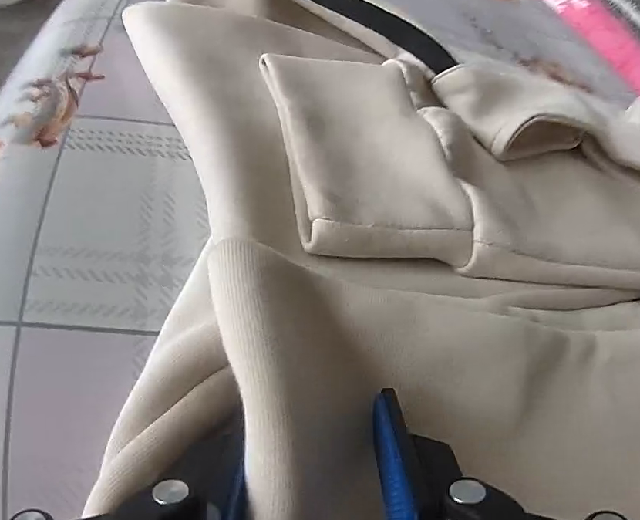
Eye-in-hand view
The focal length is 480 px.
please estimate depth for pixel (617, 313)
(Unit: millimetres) 185mm.
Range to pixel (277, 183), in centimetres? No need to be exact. 16cm.
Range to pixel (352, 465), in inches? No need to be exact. 4in.
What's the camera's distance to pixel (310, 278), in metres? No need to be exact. 0.13m.
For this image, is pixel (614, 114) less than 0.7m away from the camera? Yes.
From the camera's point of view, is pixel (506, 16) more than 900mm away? No.
